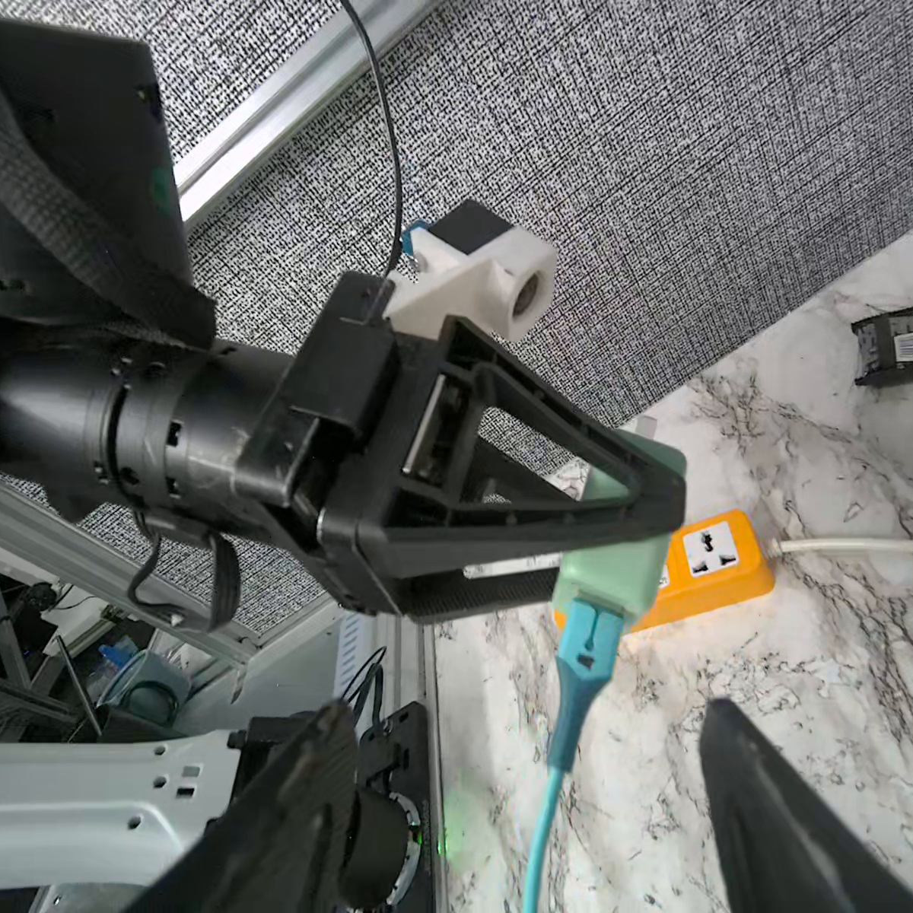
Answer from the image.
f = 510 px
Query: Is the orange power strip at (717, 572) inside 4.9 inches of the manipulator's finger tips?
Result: no
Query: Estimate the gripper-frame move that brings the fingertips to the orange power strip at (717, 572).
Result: right by 5.1 inches; down by 5.8 inches; forward by 8.6 inches
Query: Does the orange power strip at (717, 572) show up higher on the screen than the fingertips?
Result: yes
